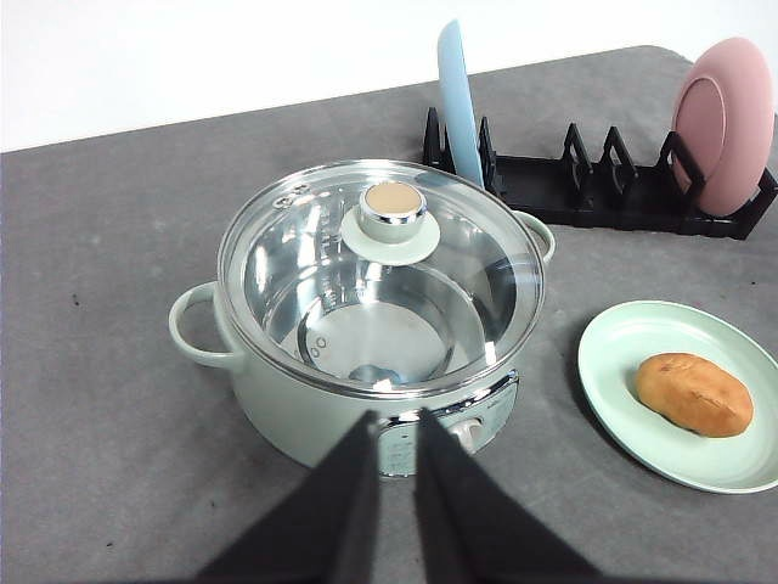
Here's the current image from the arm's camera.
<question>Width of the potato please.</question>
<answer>approximately 0.064 m</answer>
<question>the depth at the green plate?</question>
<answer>approximately 0.544 m</answer>
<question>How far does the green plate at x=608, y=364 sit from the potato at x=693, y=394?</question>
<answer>approximately 0.088 m</answer>
